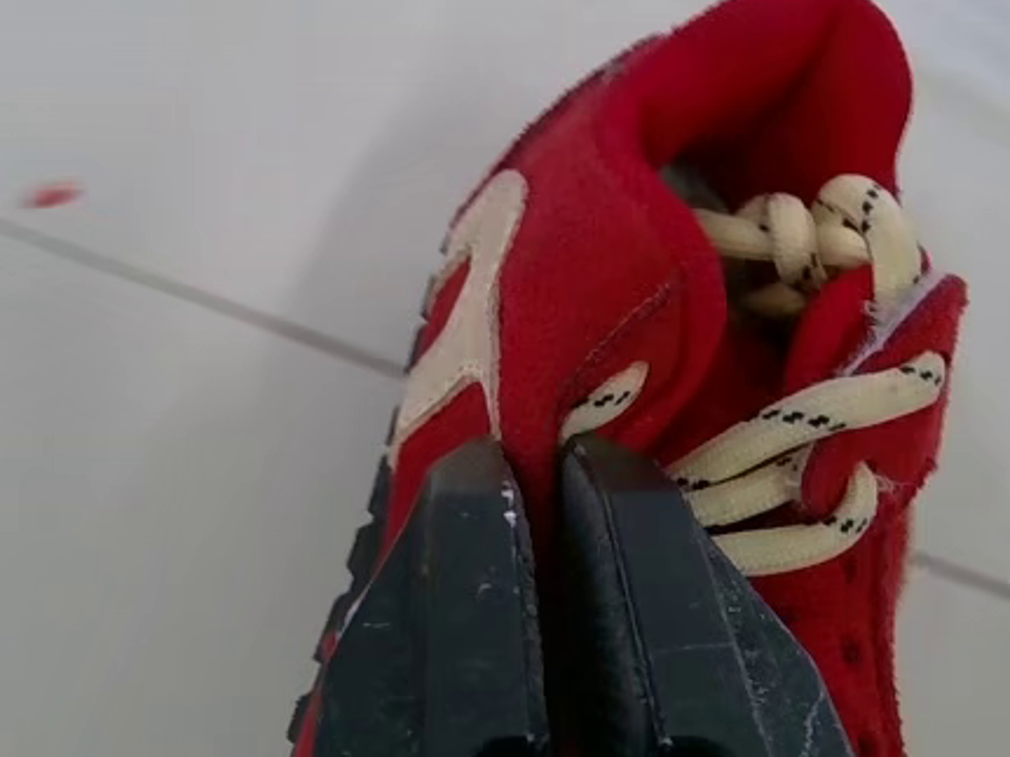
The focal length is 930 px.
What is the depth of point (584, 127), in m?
0.110
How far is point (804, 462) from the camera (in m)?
0.095
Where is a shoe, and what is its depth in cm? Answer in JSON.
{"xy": [687, 277], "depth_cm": 9.5}
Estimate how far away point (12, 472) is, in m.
0.134
